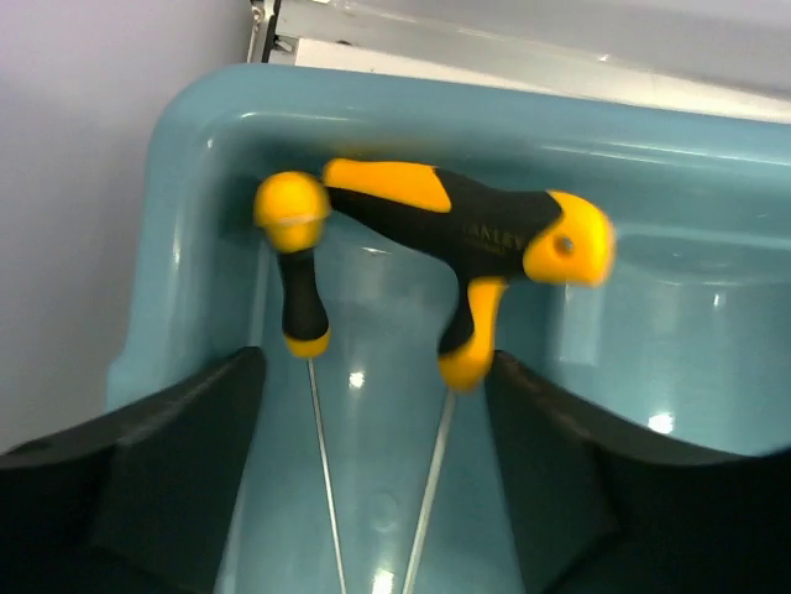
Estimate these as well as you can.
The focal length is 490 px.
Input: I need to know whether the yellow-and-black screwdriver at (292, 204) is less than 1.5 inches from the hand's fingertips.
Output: No
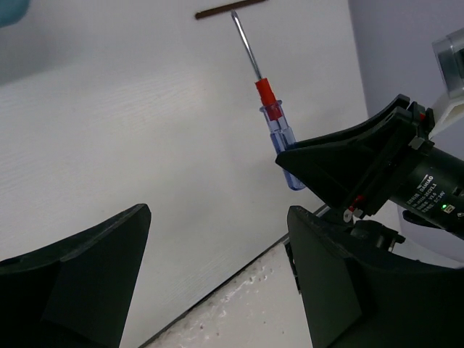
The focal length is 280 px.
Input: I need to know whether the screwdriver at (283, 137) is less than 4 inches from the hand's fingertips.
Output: No
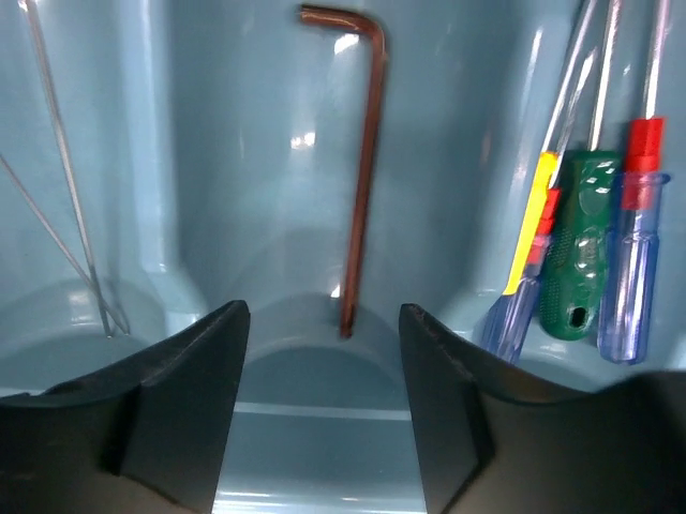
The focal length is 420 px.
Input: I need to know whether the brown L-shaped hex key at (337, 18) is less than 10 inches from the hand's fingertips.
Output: Yes
